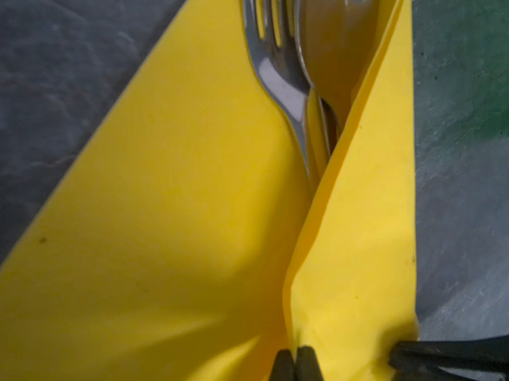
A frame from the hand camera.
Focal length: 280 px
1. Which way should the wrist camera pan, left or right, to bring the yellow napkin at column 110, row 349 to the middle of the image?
Left.
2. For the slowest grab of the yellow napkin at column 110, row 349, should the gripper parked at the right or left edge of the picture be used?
Right.
